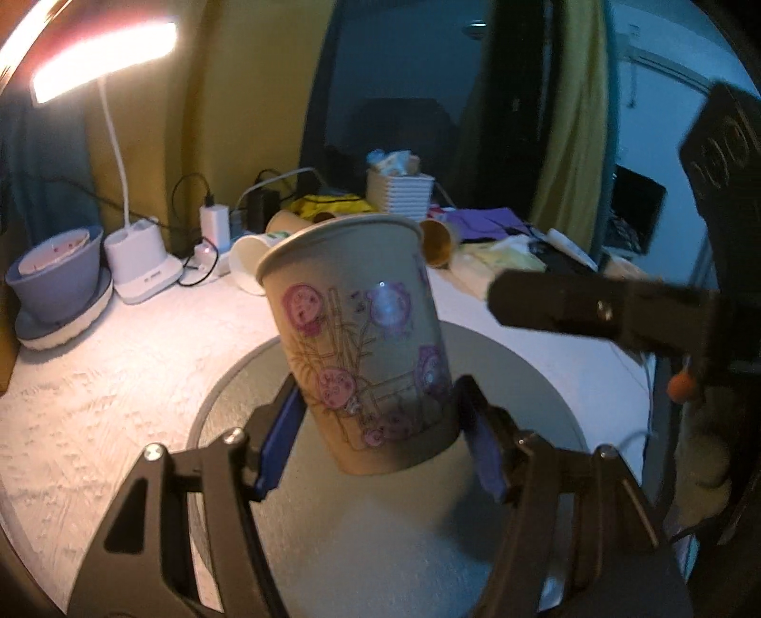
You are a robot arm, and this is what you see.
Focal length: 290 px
If the image were displayed upside down on a monitor, which of the patterned paper cup or the round grey disc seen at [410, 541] would a viewer see further down the screen? -> the patterned paper cup
Using the usual image convention with the origin at the top-left corner, which has a greater row index: the round grey disc or the patterned paper cup? -> the round grey disc
